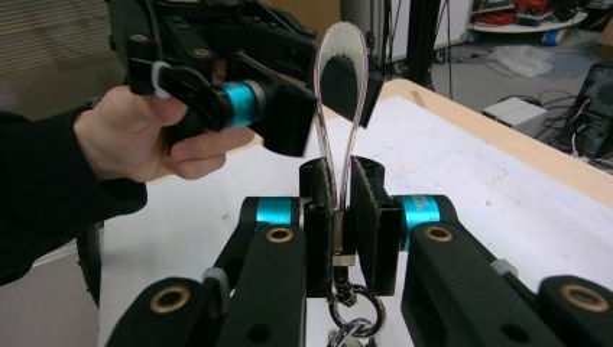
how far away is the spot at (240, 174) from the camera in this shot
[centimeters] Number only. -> 44.8
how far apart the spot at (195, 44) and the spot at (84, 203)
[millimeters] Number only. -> 160
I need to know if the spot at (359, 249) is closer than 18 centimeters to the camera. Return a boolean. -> True
